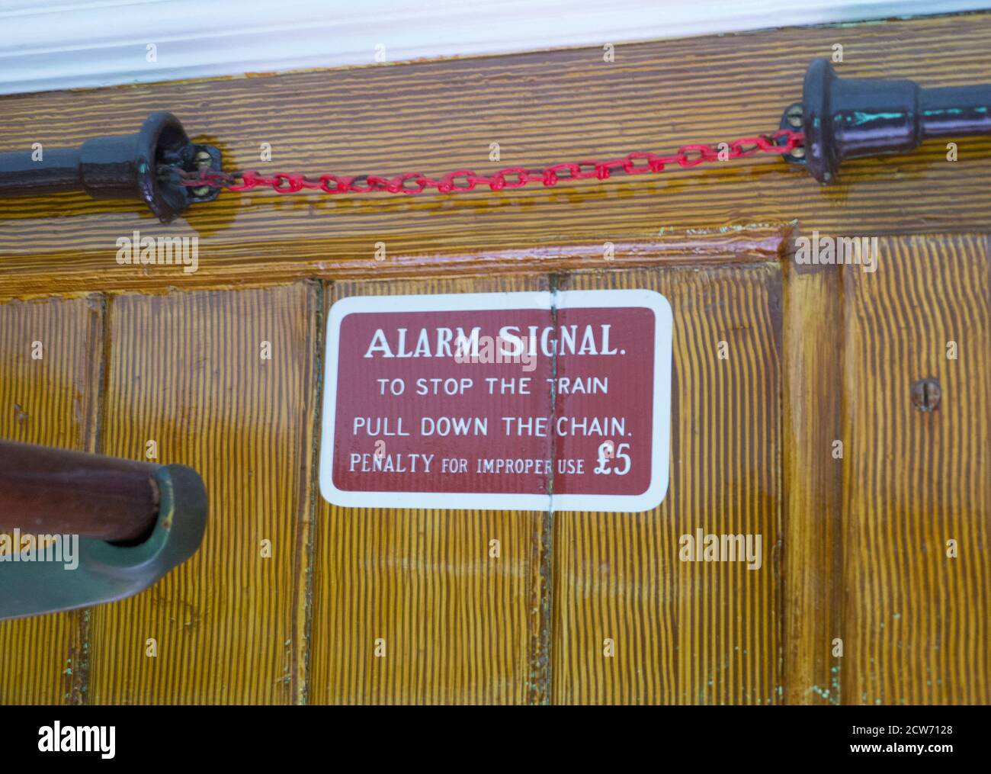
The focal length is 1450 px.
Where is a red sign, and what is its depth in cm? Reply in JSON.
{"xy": [498, 400], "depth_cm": 72.1}
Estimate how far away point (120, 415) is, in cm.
75.9
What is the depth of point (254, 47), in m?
0.761
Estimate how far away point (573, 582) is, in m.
0.703
